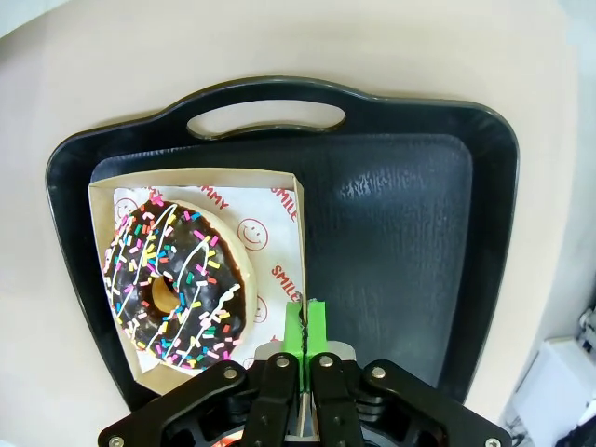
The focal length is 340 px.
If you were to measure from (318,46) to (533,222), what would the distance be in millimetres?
192

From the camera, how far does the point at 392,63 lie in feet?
0.57

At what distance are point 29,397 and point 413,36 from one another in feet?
1.80

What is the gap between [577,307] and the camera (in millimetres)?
1292

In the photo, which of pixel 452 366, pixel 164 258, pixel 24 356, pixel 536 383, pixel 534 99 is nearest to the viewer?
pixel 164 258

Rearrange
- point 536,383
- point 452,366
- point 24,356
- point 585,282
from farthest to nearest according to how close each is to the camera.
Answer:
point 536,383
point 585,282
point 24,356
point 452,366

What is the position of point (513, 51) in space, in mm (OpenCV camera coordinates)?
(138, -116, 164)

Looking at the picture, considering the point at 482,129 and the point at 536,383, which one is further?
the point at 536,383

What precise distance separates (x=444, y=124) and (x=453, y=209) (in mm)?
57

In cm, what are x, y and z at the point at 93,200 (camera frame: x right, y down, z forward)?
(-12.7, -1.9, 18.2)

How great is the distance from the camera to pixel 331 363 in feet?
0.33

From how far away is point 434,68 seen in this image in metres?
0.17

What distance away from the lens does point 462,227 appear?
20.4 centimetres

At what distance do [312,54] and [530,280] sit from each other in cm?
23.3

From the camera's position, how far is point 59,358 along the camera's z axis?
0.862 feet

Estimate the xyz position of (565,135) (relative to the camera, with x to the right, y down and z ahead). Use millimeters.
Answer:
(192, -69, 182)

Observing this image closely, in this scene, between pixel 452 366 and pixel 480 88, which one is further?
pixel 452 366

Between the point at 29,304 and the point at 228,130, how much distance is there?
0.25 metres

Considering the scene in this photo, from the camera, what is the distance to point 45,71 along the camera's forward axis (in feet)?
0.55

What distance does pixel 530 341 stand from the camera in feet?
0.82

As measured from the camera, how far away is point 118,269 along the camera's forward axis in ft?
0.54

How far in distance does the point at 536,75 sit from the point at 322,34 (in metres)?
0.15
